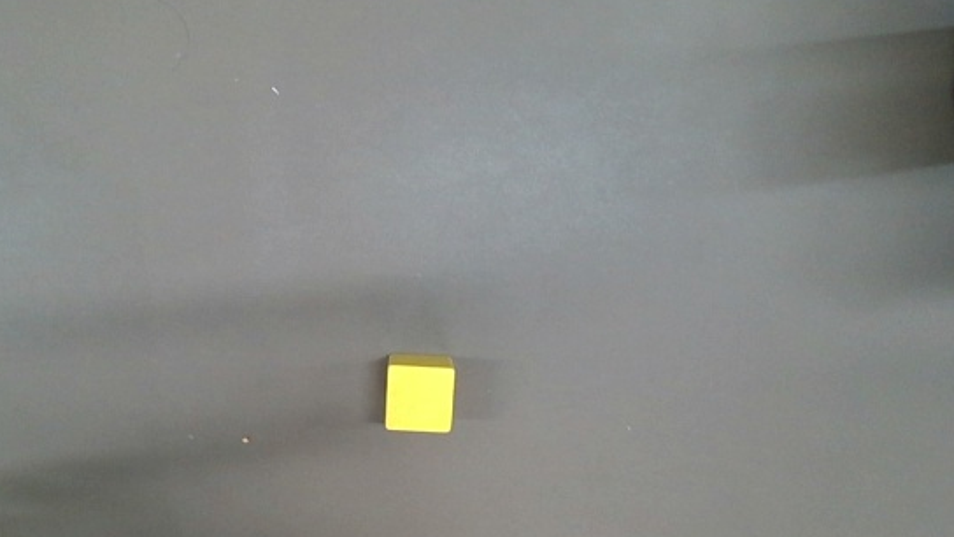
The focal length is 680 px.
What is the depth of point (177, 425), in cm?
55.1
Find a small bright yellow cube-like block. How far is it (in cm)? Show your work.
Location: (420, 379)
Edge pixels: (386, 393), (453, 393)
Apparent span = 453 - 386 = 67 px
True span ≈ 4.9 cm
Depth = focal length × true span / apparent span = 680 × 4.9 / 67 = 49.7 cm
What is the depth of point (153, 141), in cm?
51.2
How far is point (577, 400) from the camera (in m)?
0.54
